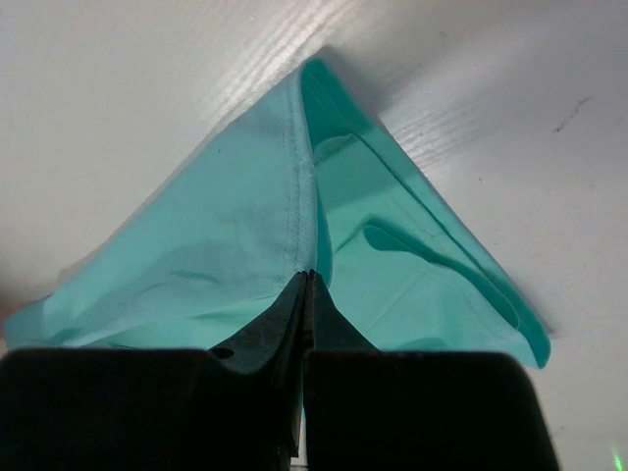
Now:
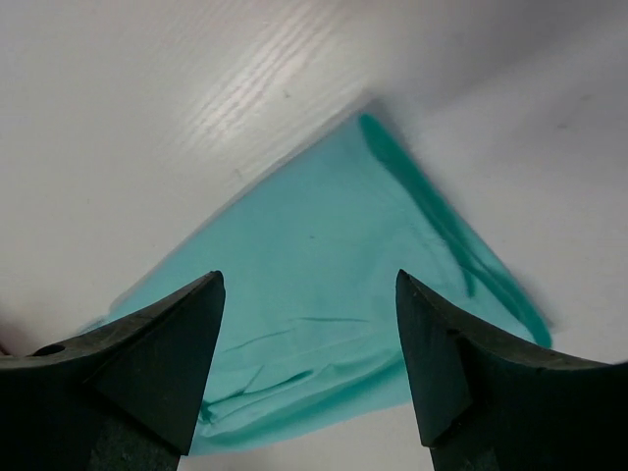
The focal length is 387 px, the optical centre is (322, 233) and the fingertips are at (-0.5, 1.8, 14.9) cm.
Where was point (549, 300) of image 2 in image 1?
[547, 306]
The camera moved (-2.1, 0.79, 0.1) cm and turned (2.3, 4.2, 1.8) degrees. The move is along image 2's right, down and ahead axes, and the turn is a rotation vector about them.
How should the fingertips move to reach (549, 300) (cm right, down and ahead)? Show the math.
In image 1: (547, 306)
Lens distortion: small
Corrected for the turn = (547, 306) rotated by (-2.3, -4.2, -1.8) degrees = (514, 313)
Parallax in x = 514 − 549 = -35 px
Pixels from centre = 514 − 322 = 192 px
Depth = (focal length × move right − pixels from centre × move ahead) ÷ parallax = (387 × (-2.1) − 192 × 0.1) ÷ (-35) = (-812.7 − 19.2) ÷ (-35) = -831.9 ÷ (-35) = 23.8 cm
Right of the camera ≈ 14.2 cm
Down from the camera ≈ 4.2 cm
From the fingertips = (right, down, depth) − fingertips = (14.2, 4.2, 23.8) − (-0.5, 1.8, 14.9) = (14.7, 2.4, 8.9) cm
Would the fingertips close on that exact spot? no
